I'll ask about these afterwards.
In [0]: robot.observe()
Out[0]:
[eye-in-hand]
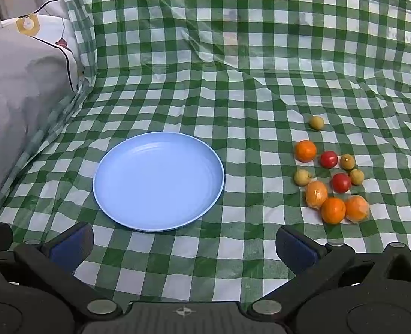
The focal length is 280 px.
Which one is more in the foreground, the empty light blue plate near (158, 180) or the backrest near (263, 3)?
empty light blue plate
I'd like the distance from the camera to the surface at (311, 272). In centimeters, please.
7.4
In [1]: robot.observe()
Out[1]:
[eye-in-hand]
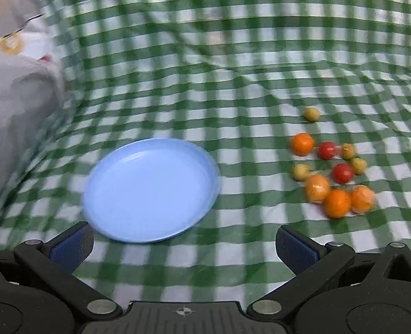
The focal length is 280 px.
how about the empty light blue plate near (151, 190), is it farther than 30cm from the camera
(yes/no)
Yes
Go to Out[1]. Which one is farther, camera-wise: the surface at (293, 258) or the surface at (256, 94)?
surface at (256, 94)
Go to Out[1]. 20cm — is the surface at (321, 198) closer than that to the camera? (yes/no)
No
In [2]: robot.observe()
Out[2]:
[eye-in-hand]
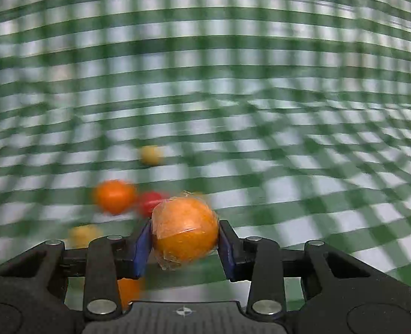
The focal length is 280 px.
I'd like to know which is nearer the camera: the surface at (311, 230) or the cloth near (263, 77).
surface at (311, 230)
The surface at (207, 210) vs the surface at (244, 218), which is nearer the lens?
surface at (207, 210)
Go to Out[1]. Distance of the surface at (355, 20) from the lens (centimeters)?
53.8
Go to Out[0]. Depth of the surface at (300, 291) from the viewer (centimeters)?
6.5
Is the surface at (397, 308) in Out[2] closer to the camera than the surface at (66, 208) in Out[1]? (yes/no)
Yes
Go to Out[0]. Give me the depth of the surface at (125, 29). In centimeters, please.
59.9
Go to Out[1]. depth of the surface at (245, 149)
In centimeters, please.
45.8
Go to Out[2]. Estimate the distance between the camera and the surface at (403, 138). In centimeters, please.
43.2
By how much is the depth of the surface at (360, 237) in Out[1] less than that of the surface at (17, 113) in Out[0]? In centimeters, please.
8.8
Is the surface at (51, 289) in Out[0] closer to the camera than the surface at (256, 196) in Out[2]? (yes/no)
Yes
